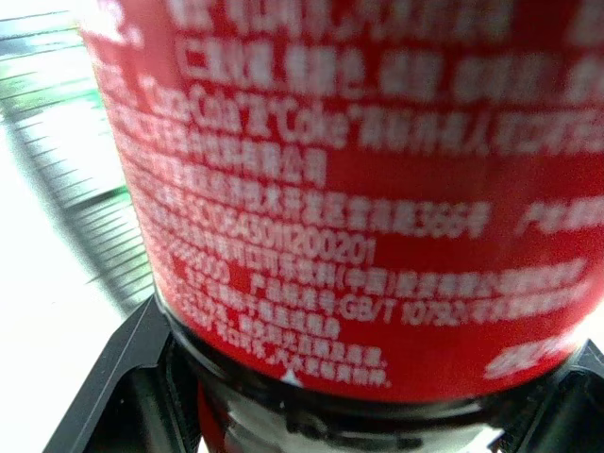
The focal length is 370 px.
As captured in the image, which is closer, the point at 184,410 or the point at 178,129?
the point at 178,129

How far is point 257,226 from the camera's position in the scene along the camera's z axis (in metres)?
0.046

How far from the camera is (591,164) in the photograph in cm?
3.9

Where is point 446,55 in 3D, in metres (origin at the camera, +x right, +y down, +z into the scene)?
(0.013, -0.016, 0.033)

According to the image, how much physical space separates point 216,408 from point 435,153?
55 mm

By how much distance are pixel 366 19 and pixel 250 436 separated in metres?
0.064

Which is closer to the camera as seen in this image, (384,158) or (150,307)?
(384,158)

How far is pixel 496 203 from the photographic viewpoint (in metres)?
0.040

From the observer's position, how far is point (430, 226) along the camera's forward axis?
4.1cm

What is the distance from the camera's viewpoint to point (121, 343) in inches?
2.50

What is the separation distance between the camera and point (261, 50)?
3.7 cm

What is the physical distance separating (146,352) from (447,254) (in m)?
0.050

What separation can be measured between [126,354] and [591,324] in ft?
0.246

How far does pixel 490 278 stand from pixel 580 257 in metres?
0.012

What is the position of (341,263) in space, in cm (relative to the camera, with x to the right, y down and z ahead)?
(0.5, 0.4, 4.5)

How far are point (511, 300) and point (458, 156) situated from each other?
0.073ft

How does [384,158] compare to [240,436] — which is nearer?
[384,158]

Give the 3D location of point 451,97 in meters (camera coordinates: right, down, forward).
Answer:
(0.014, -0.012, 0.035)

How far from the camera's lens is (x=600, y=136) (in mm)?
39

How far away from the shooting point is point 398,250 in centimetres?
4.3

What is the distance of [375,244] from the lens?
43 millimetres
